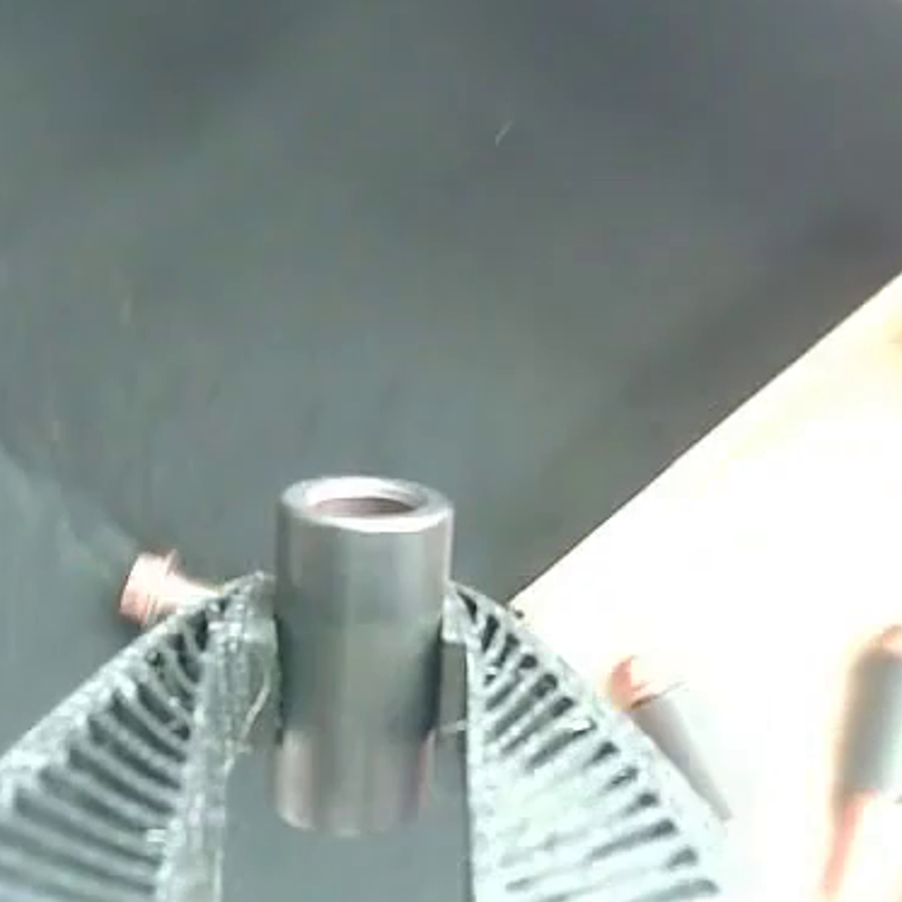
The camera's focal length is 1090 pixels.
Width across the dark metal sleeve at (361, 704), please.
1.8 cm
Whats the length of the dark metal sleeve at (361, 704)
4.1 cm
How far is the dark metal sleeve at (361, 704) from where the picture was taken?
12.2 cm
